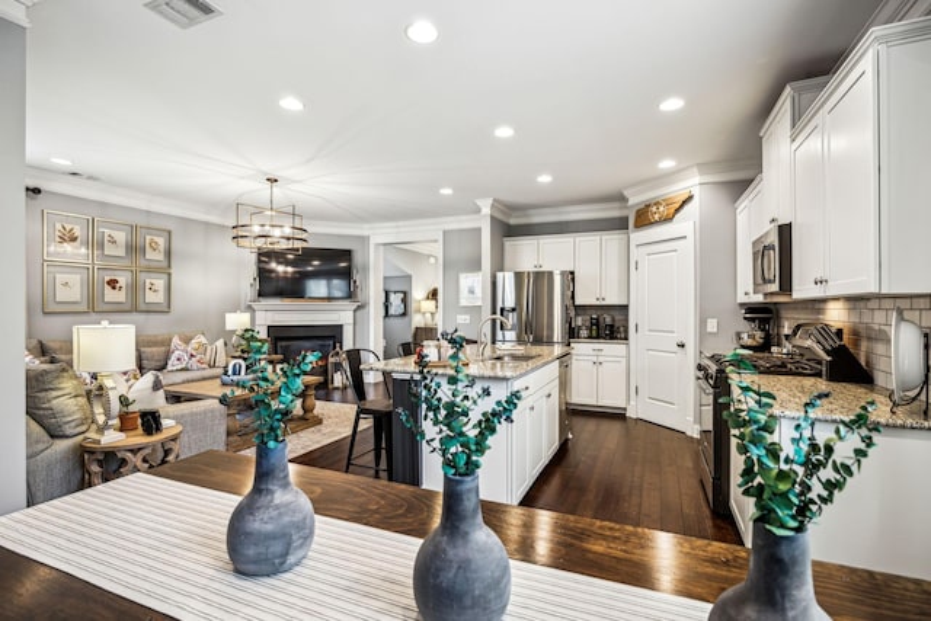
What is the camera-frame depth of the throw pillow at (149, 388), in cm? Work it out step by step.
Edges: (149, 371), (148, 409)
True size across the line of sight ≈ 25.8 cm
Size in the image = √((149 - 148)² + (409 - 371)²) = 38 px
Focal length ≈ 440 px
Depth = focal length × true size / size in the image = 440 × 25.8 / 38 = 298.7 cm
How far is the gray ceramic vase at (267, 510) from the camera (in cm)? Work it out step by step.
Edges: (271, 443), (270, 575)
True size across the line of sight ≈ 23.9 cm
Size in the image = √((271 - 270)² + (575 - 443)²) = 132 px
Depth = focal length × true size / size in the image = 440 × 23.9 / 132 = 79.7 cm
